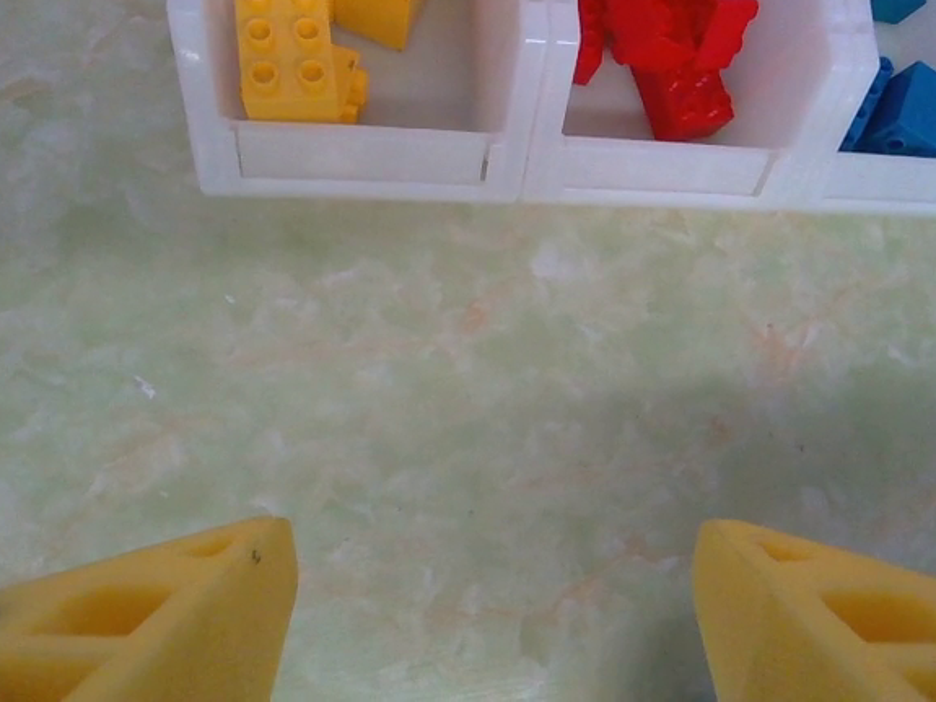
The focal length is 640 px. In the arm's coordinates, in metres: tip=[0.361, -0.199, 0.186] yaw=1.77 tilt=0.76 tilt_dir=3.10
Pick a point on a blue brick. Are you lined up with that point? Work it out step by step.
Blue brick: pixel (915, 122)
Where the gripper would land, going straight down: (400, 476)
Gap right in the image ≈ 0.232 m
Gap up in the image ≈ 0.164 m
Image right, in the arm's axes = (cos(yaw), sin(yaw)) = (cos(1.77), sin(1.77)) = (-0.198, 0.980)
Image up, in the arm's axes = (-sin(yaw), cos(yaw)) = (-0.980, -0.198)
Move = gap right · image right + gap up · image up = 0.232 · (-0.198, 0.980) + 0.164 · (-0.980, -0.198) = (-0.207, 0.195) m
New position = tip + move = (0.361, -0.199) + (-0.207, 0.195) = (0.154, -0.004) m
Length of the move = √((-0.207)² + 0.195²) = 0.284 m
Lined up (within 0.02 m)? 0.284 ≥ 0.02, so no
